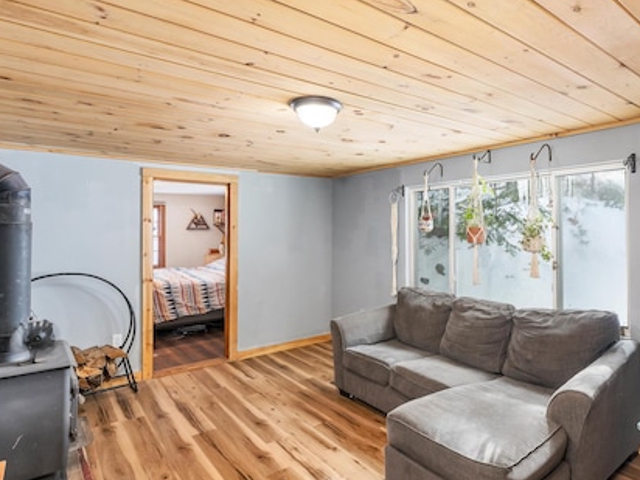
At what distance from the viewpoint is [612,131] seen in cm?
261

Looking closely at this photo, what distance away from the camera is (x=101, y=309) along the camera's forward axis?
4240mm

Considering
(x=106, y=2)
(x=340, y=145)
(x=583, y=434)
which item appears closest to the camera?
(x=106, y=2)

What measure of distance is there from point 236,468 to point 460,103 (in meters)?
2.57

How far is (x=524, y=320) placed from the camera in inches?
110

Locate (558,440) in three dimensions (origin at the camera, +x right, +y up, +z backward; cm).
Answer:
(116, -97, -192)

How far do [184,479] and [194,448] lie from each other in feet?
1.17

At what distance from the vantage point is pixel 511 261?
3.38 metres

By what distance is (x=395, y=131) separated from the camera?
2.91 metres

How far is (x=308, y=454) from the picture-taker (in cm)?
281

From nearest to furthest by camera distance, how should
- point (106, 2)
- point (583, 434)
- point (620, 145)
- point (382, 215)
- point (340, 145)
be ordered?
point (106, 2)
point (583, 434)
point (620, 145)
point (340, 145)
point (382, 215)

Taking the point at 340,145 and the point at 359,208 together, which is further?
the point at 359,208

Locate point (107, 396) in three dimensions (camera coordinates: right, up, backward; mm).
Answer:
(-1812, -1364, -4014)

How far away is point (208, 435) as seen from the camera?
10.4 ft

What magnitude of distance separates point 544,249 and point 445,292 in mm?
1127

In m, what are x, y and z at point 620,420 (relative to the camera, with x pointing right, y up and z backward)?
(1.75, -1.05, -2.24)

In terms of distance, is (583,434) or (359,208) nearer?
(583,434)

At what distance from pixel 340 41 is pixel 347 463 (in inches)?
95.6

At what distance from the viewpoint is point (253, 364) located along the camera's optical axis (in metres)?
4.74

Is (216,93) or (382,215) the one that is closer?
(216,93)

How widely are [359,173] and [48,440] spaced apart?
3.74 m

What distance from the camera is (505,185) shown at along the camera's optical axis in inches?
136

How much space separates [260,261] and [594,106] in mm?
3789
